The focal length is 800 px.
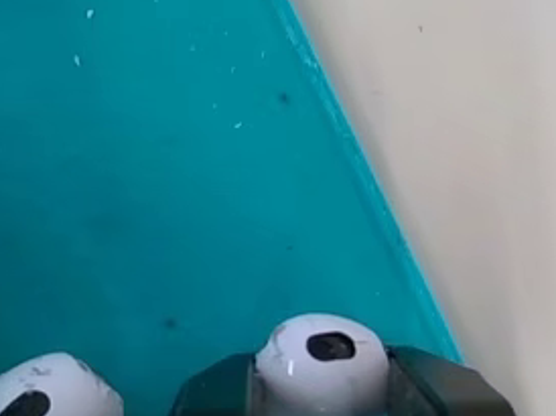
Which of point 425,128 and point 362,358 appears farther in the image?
point 425,128

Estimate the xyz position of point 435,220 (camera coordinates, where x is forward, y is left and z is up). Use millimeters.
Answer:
(126, -24, -2)

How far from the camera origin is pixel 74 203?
0.116 m

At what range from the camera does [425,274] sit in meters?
0.125

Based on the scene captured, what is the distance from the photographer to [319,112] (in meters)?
0.127

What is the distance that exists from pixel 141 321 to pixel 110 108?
0.103 ft

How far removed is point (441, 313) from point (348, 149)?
29 millimetres

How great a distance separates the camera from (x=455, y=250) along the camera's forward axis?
0.126 m

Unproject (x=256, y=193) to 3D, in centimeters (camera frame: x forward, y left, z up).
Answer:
(12.3, 0.3, 0.2)

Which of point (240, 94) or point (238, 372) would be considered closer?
point (238, 372)

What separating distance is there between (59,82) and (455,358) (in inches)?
2.83

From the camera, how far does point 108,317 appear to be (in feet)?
0.372

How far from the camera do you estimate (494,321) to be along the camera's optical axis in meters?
0.124

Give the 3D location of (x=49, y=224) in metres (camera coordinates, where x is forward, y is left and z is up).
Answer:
(0.114, 0.032, -0.002)

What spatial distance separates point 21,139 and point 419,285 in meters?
0.062

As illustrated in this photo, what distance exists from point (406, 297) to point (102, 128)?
5.2cm

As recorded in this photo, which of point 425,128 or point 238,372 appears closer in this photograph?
point 238,372

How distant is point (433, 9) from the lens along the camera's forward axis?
0.433 feet

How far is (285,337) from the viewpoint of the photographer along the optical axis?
96 millimetres

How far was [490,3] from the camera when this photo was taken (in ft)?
0.438

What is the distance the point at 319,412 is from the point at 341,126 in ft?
0.164
